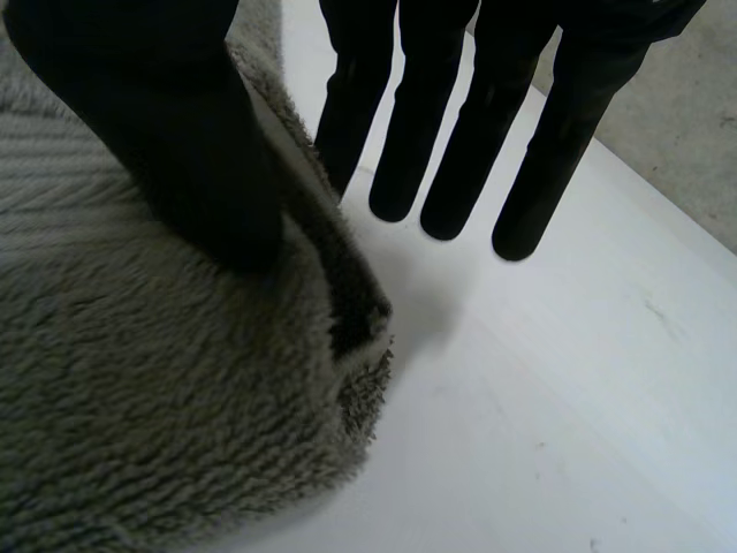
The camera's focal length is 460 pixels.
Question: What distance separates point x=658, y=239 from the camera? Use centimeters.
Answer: around 43.4 centimetres

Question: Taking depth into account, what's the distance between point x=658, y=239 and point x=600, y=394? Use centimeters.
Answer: around 29.7 centimetres

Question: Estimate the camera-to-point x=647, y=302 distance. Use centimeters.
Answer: around 30.9 centimetres

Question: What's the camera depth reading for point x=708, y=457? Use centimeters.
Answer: around 22.0 centimetres

